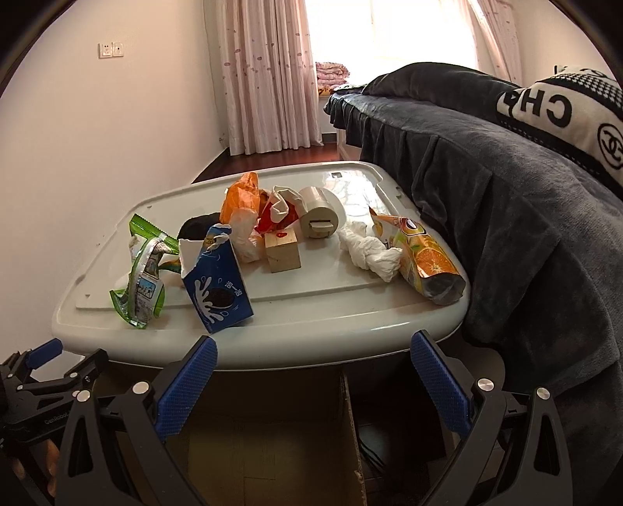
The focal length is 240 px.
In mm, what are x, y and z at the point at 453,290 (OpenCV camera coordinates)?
(130, 19, 197)

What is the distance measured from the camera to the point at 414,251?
0.679 ft

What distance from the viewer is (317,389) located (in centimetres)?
29.9

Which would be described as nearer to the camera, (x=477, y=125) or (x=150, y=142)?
(x=477, y=125)

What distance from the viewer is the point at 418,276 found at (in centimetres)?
18.6

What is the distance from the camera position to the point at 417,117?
34.1 centimetres

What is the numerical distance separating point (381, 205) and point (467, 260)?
169 mm

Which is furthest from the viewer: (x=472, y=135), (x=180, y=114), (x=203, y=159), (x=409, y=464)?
(x=203, y=159)

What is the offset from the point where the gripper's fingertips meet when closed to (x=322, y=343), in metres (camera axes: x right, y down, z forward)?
(0.006, 0.026, 0.068)

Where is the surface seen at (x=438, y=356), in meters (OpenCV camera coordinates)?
(0.050, 0.034, 0.082)

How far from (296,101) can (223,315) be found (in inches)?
78.31

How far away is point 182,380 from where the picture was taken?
2.86 inches

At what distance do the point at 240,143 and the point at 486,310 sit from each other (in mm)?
2158

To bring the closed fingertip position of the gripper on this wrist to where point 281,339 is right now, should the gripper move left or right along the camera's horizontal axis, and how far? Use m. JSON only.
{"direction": "left", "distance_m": 0.029}

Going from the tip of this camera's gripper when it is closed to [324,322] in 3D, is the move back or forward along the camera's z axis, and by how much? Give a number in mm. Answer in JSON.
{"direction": "forward", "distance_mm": 80}

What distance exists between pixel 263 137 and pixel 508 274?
2.06 meters

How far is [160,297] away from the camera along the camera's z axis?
0.21 metres

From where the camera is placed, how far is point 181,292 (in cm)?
25.6

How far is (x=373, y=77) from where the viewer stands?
63.98 inches

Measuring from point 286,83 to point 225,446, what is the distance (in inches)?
84.56

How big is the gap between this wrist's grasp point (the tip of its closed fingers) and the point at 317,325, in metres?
0.08

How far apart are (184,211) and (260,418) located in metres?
0.45

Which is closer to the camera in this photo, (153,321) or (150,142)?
(153,321)

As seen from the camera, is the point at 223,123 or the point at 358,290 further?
the point at 223,123

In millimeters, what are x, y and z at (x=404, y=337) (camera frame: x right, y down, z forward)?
(80, 59, 197)

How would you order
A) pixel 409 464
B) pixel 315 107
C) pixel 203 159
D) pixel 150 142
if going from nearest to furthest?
pixel 409 464
pixel 150 142
pixel 203 159
pixel 315 107

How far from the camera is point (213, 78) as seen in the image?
1367mm
